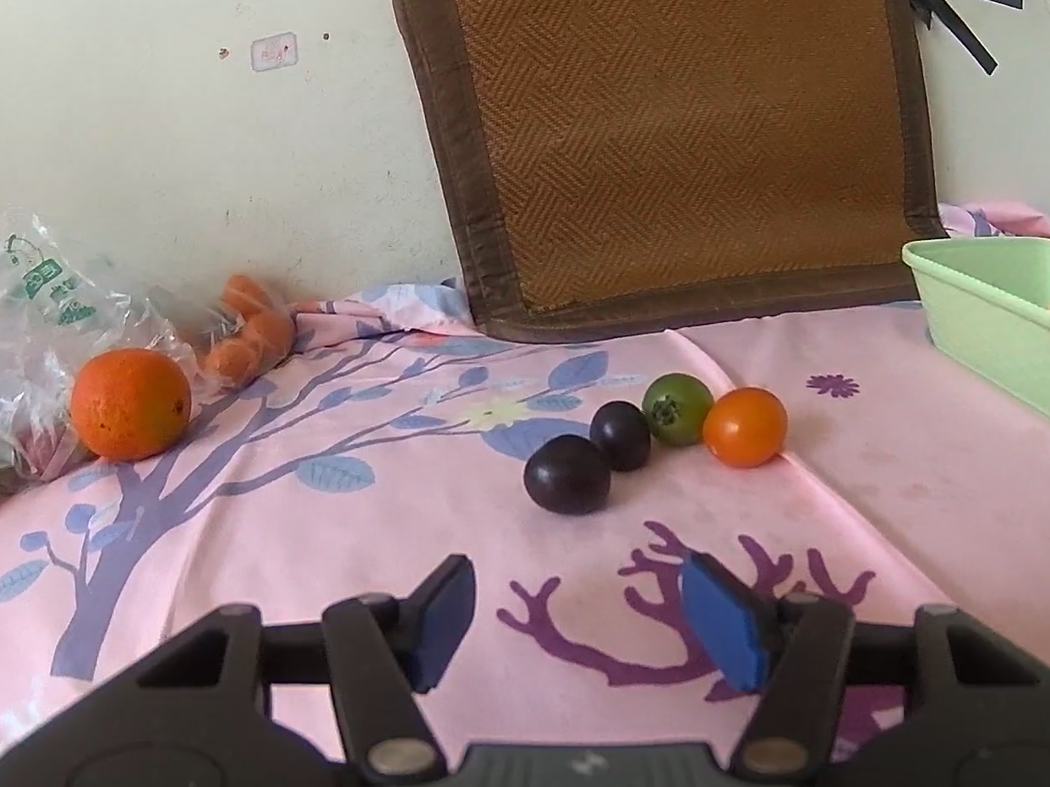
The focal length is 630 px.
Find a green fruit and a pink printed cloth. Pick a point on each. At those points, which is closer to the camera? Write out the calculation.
Green fruit: at (677, 409), depth ≈ 23.6 cm
Pink printed cloth: at (952, 482), depth ≈ 20.7 cm
Compare the depths: 20.7 < 23.6
Closer: pink printed cloth
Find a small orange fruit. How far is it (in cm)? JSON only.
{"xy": [746, 427], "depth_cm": 22.0}
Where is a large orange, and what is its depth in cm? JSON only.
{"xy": [130, 404], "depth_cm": 25.9}
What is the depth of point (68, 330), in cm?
29.5
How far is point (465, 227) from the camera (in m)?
0.420
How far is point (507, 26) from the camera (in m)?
0.354
